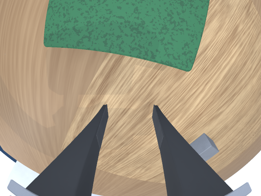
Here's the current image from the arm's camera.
### I want to know how far the block at 204,147 is from the camera. Report lengths in inches. Digits only.
4.4

### If I drew a straight line from point 134,101 to point 229,85, how long would it be (inches)? Digits only.
4.1

### Let me know the depth of the sponge at 129,28. Report lengths in inches. Digits only.
1.9

### Can you tell how much farther the camera is from point 197,118 than from point 193,72 (inches)? Digits only.
1.0

### When you look at this photo, can you tell me which of the two, point 64,94 or point 66,134, is positioned farther away from the camera that took it?
point 66,134

### Order point 50,126 and point 229,85 by distance to the camera: which is closest?
point 229,85

### Depth estimate for point 134,101, please. Report lengths in inches. Digits only.
3.9

